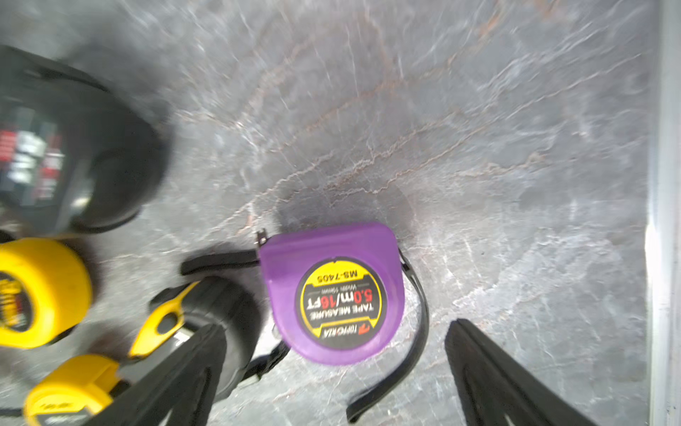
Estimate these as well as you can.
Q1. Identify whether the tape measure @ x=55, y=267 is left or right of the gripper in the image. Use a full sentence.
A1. Relative to the end effector, the tape measure @ x=55, y=267 falls on the left.

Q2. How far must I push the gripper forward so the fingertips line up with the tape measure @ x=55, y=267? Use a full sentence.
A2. Counting only the direction the gripper points, the tape measure @ x=55, y=267 is ahead of the jaw tips by 4.5 cm.

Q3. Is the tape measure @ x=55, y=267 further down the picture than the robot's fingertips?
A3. No.

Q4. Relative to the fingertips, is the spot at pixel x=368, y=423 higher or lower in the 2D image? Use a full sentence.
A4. The spot at pixel x=368, y=423 is lower in the 2D image.

